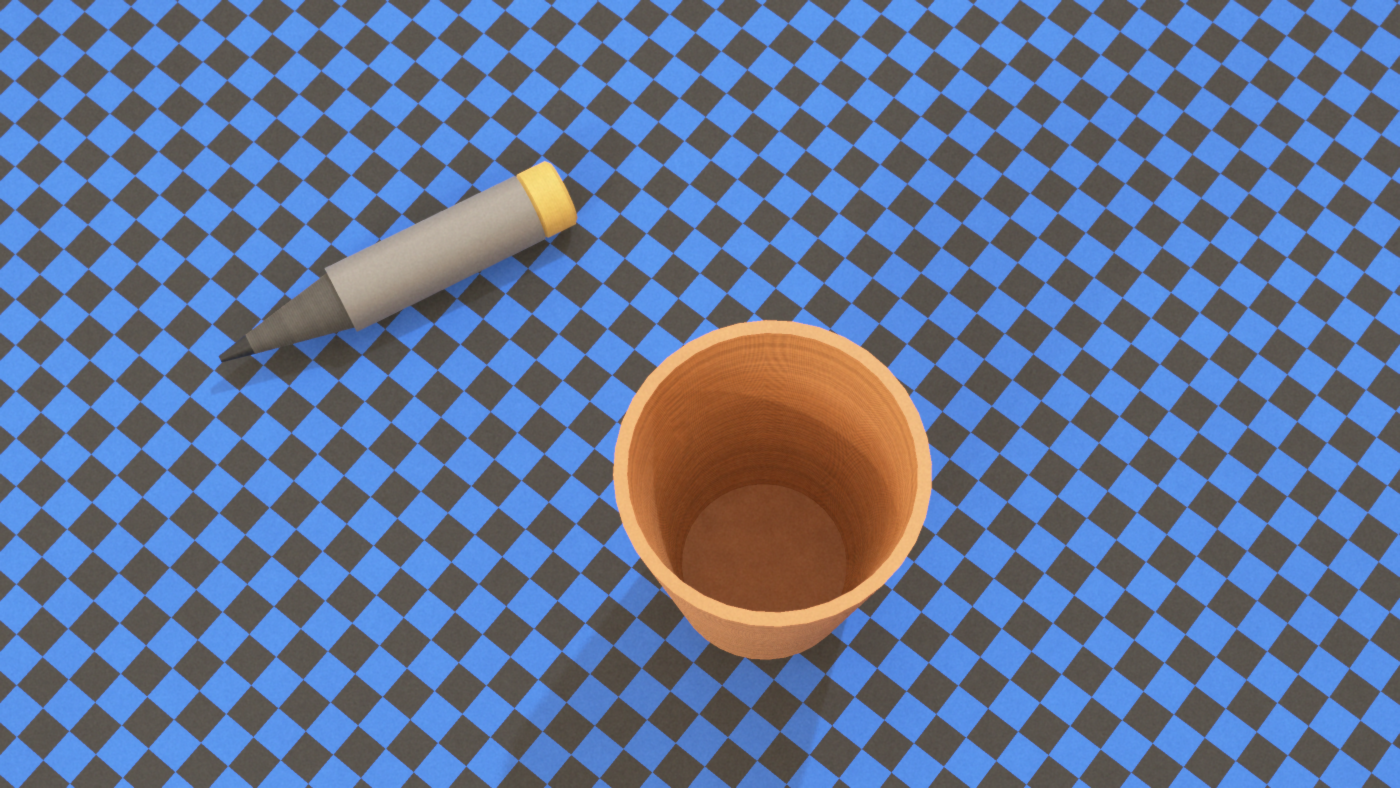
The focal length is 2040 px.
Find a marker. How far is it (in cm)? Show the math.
Position in the image: (420, 261)
Endpoints: (219, 358), (566, 190)
Span in the image = sqrt((566 - 219)^2 + (358 - 190)^2) = 386 px
True span: about 10.1 cm
Distance = focal length * true span / span in the image = 2040 * 10.1 / 386 = 53.4 cm
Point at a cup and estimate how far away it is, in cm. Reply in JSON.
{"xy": [771, 482], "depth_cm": 52.4}
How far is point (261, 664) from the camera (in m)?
0.52
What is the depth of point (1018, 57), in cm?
56.8
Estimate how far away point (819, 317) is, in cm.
54.4
